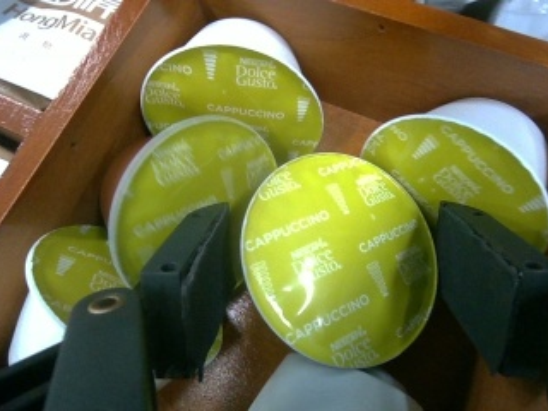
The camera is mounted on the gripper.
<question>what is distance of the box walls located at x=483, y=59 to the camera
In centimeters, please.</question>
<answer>Estimated at 9.2 cm.</answer>
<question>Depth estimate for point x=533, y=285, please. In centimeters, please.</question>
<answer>5.8 cm or so.</answer>
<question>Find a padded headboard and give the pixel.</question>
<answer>No padded headboard in view, so I can't say.</answer>
